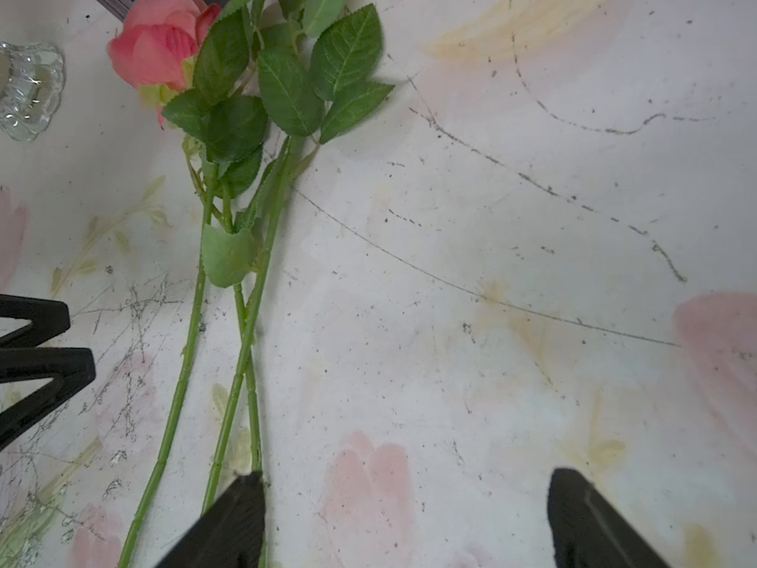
**Question:** If the items were numbered upward starting from the bottom of the picture, which of the orange rose stem at (x=197, y=300) or the big pink rose at (x=169, y=21) gets the smaller number?
**Answer:** the orange rose stem

**Question:** With y measured upward from the image's bottom edge, which of the orange rose stem at (x=197, y=300) or the big pink rose at (x=169, y=21) comes first when sorting by y ascending?
**Answer:** the orange rose stem

**Question:** Answer false or true: in the wrist camera view, the gripper is to the left of the orange rose stem at (x=197, y=300).
**Answer:** false

**Question:** If the camera were level and pointing due north, would the orange rose stem at (x=197, y=300) be toward the east or west?
**Answer:** west

